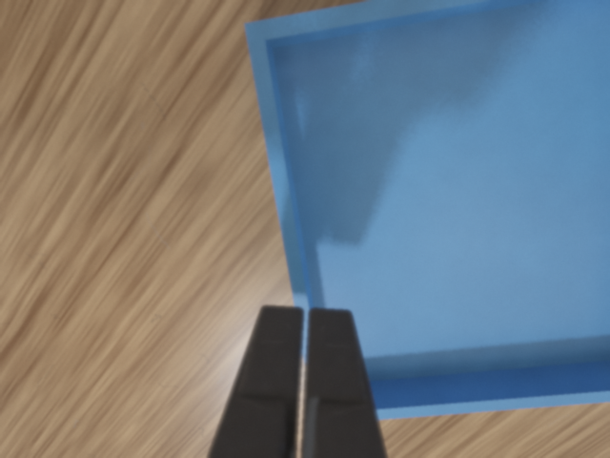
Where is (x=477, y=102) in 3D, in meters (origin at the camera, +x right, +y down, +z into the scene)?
(0.045, -0.033, 0.096)

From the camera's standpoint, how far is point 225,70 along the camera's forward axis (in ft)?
0.327

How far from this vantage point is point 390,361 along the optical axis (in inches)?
4.81

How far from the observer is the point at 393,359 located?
0.122m

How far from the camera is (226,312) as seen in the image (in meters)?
0.123

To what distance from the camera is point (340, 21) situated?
8.1 cm

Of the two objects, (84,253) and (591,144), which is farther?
(84,253)

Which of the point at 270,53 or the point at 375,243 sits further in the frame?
the point at 375,243

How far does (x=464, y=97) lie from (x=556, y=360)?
8.8cm

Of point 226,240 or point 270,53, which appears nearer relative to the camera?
point 270,53

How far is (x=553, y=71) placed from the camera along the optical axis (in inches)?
3.67

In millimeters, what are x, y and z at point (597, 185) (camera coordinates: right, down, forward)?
(79, -12, 101)

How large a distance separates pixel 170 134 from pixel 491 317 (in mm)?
110

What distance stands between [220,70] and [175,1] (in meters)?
0.019

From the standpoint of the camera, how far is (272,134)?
8.9 centimetres

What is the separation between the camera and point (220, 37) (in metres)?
0.097

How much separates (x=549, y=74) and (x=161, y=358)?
0.144 m
